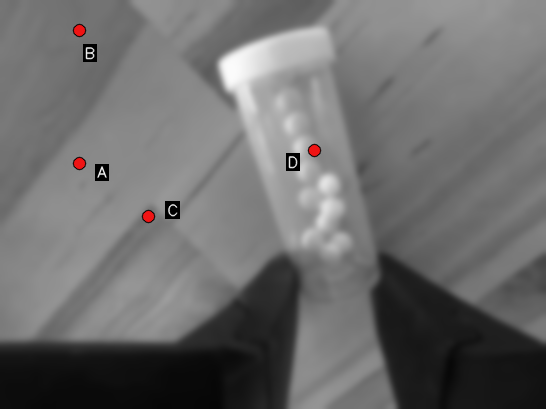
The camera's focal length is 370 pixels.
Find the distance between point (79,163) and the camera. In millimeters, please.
Approx. 123 millimetres
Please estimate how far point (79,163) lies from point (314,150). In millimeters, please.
Approx. 81 millimetres
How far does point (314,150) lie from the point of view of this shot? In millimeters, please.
Approx. 84 millimetres
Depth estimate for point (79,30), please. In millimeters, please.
Approx. 110 millimetres
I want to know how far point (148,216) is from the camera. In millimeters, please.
Approx. 122 millimetres
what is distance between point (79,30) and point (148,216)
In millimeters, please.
Approx. 57 millimetres
